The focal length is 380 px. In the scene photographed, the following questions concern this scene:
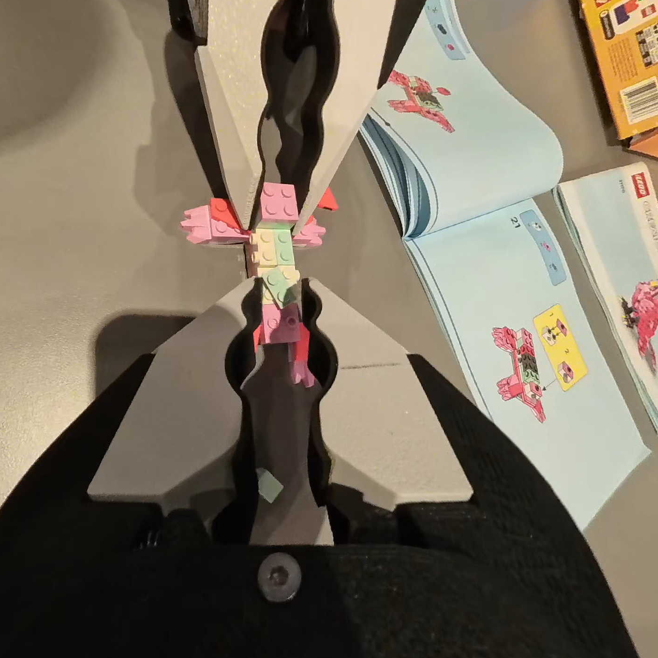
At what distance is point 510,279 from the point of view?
255mm

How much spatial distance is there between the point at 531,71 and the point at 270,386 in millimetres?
336

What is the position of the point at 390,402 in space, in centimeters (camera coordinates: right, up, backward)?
(1.2, -1.6, -8.5)

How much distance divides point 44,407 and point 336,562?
123 mm

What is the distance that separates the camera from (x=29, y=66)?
0.137 metres

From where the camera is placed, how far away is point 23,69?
13.6 centimetres

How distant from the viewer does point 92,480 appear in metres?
0.063

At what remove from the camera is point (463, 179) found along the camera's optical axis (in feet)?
0.698

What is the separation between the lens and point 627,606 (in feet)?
0.829

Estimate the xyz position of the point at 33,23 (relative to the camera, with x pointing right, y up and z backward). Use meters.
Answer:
(-0.126, 0.130, -0.141)

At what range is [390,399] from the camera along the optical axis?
8.5cm

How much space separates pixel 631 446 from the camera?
0.934 ft

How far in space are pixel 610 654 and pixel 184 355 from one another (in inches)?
3.46

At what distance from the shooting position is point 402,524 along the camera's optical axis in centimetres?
6.6

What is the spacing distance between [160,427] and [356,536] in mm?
42

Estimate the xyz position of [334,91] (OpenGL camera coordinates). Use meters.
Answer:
(0.001, 0.088, -0.139)

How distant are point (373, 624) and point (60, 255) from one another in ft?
0.501

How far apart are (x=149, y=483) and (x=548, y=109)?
38.7cm
